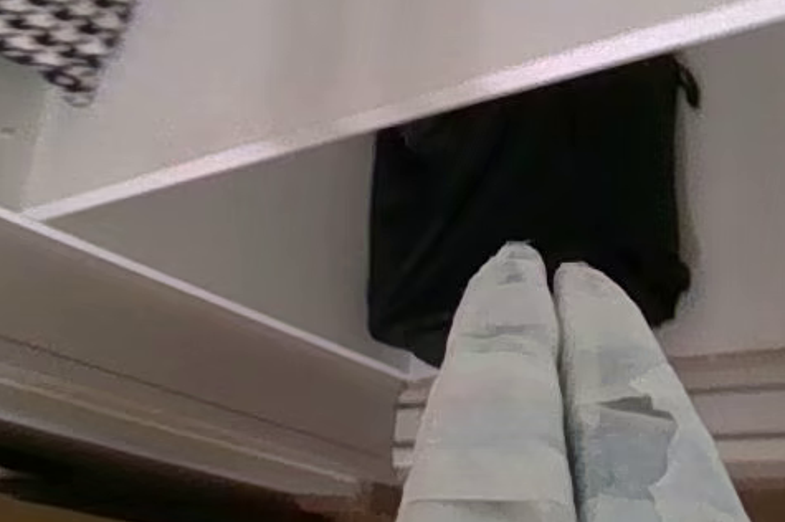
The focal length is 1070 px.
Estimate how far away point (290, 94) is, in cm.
61.9
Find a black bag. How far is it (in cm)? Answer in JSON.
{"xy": [542, 167], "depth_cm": 99.5}
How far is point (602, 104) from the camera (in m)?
0.99
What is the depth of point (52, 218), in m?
0.80
